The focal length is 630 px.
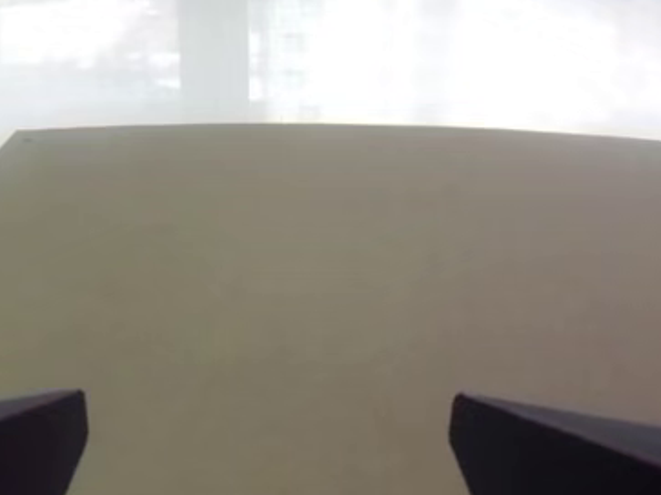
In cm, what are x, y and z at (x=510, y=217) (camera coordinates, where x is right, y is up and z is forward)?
(12.8, 2.1, 43.2)

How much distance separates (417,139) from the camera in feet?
1.793

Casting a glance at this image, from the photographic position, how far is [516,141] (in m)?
0.558

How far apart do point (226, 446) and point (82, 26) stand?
2.067 ft

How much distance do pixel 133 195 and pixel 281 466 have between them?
0.263 metres

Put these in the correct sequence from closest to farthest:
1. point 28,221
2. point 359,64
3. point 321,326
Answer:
1. point 321,326
2. point 28,221
3. point 359,64

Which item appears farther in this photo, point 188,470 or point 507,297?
point 507,297

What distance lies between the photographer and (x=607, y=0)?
0.719 metres

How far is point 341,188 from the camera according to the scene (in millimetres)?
461

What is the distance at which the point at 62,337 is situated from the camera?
304 millimetres

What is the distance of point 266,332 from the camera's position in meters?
0.320

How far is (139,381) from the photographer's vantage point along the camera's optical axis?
283mm

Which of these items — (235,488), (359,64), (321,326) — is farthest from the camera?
(359,64)

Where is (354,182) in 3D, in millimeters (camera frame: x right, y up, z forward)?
(18, 48, 469)

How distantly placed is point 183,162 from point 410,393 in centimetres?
29.2

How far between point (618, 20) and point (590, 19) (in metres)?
0.042

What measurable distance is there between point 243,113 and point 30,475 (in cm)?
73.1

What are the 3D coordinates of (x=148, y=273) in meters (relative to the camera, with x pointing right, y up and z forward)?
(-0.107, -0.016, 0.359)

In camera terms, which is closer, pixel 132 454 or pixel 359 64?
pixel 132 454

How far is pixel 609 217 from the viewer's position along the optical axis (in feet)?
1.448

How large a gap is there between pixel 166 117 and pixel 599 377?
634mm

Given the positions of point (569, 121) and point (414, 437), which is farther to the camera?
point (569, 121)

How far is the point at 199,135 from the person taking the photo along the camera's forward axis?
53.9 centimetres
